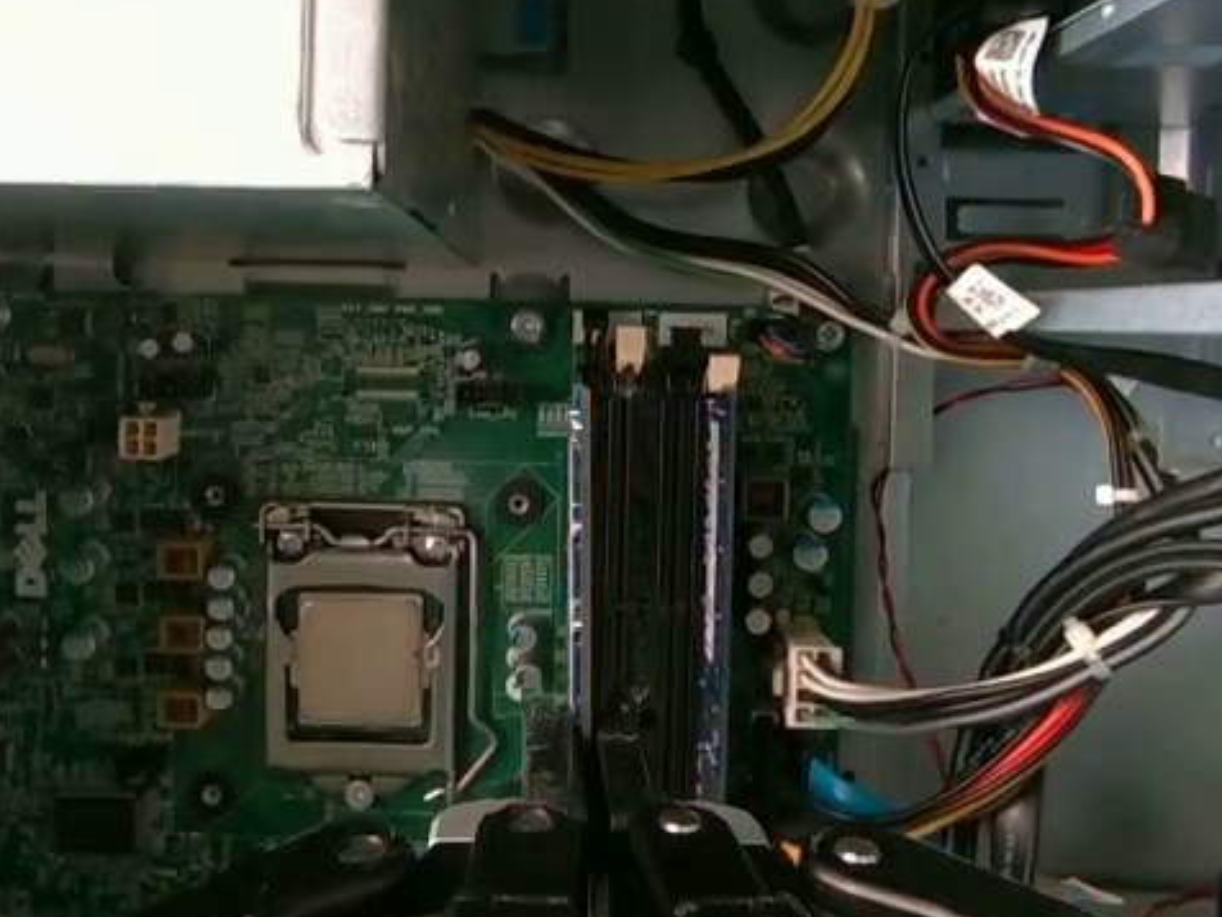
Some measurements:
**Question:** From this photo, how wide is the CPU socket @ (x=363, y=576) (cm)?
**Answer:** 4.5 centimeters

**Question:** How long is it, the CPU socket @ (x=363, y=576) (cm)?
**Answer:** 6.6 centimeters

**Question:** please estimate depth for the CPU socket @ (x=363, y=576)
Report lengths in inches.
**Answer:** 9.6 inches

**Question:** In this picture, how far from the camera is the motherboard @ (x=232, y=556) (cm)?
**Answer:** 24.9 centimeters

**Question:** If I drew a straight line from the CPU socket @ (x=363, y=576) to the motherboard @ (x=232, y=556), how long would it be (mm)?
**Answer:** 33 millimeters

